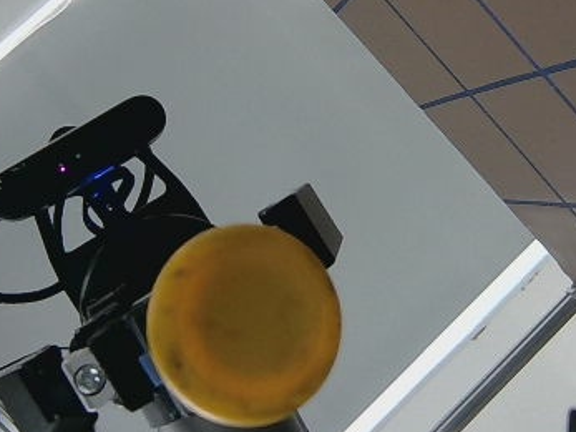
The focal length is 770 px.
### Can I get the width of the yellow button seen at column 243, row 303 in inches?
1.5

